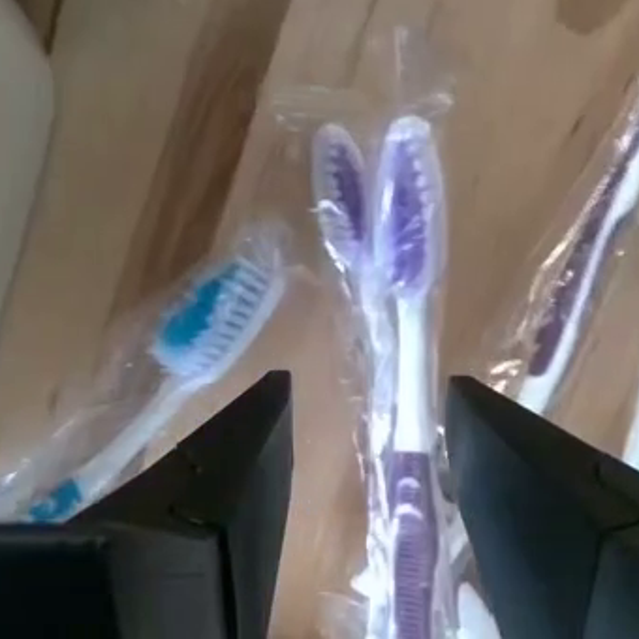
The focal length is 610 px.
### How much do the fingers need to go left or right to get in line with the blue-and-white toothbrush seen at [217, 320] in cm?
Estimate: 3.0 centimeters to the left.

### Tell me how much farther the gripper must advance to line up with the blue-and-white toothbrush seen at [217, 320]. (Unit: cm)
2.1 centimeters ahead.

